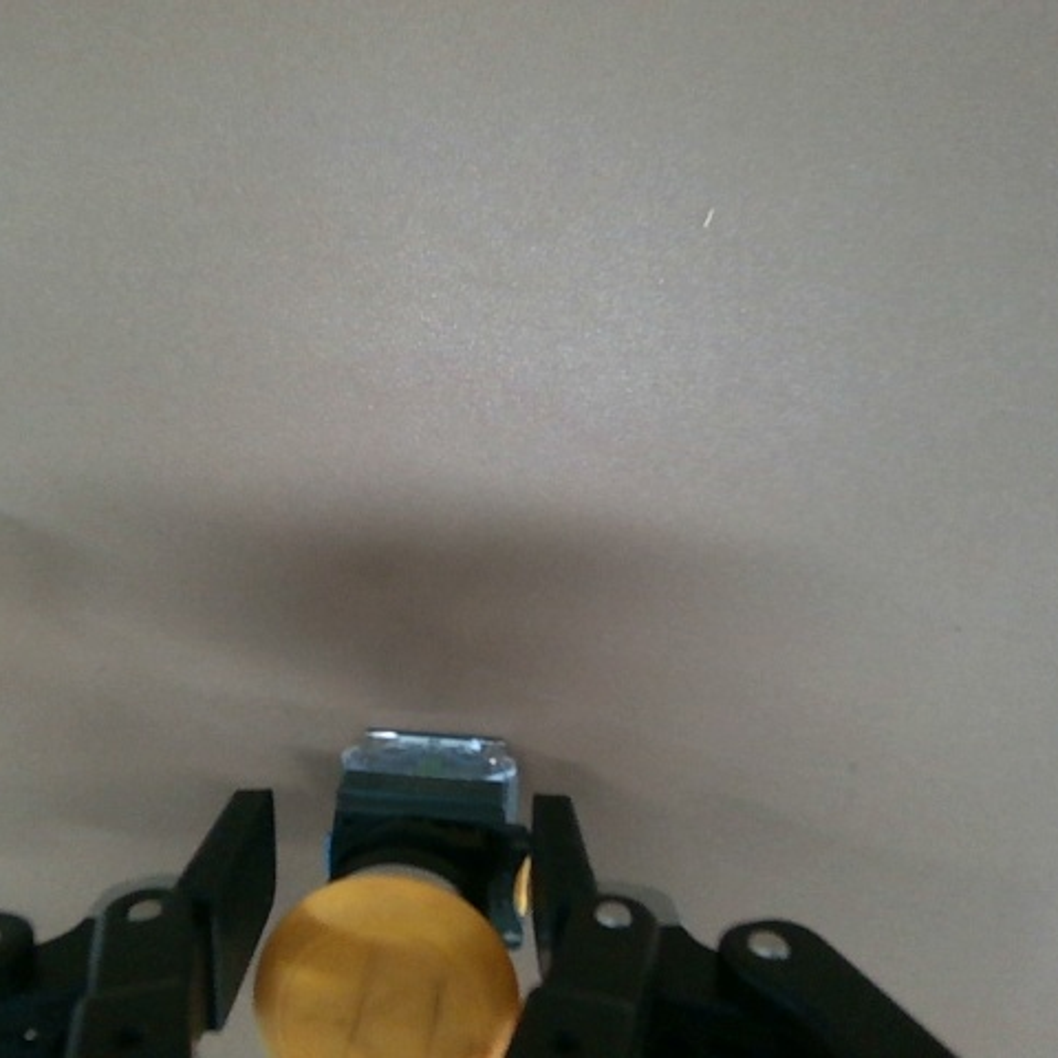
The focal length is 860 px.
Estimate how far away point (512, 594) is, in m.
0.191
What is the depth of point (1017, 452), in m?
0.182
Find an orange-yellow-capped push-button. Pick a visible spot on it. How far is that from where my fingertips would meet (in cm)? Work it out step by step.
Where the fingertips would meet: at (405, 843), depth ≈ 16.4 cm
Orange-yellow-capped push-button: at (384, 968), depth ≈ 12.1 cm
Ahead = object depth - fingertip depth = 12.1 - 16.4 = -4.3 cm
Right of the fingertips ≈ 0.0 cm
Down from the fingertips ≈ 0.2 cm
Distance = √(ahead² + right² + down²) = √((-4.3)² + 0.0² + 0.2²) = 4.3 cm
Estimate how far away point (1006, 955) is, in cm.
19.4
